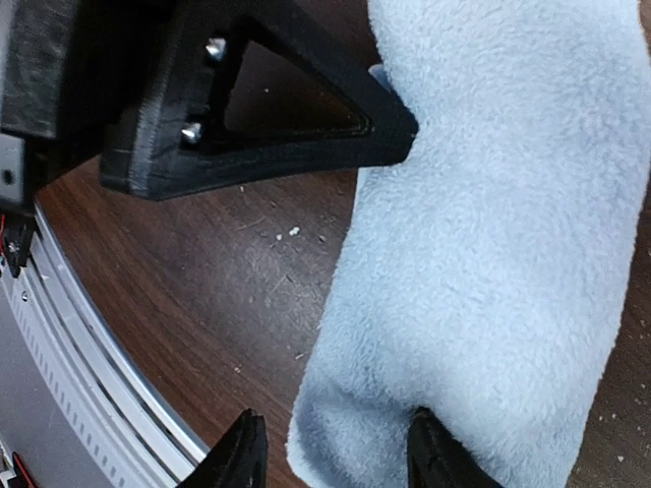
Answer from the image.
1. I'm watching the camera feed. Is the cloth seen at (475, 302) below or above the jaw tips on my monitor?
above
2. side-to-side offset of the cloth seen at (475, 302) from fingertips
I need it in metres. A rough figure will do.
right: 0.04 metres
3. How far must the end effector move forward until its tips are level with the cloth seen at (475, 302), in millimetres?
11 millimetres
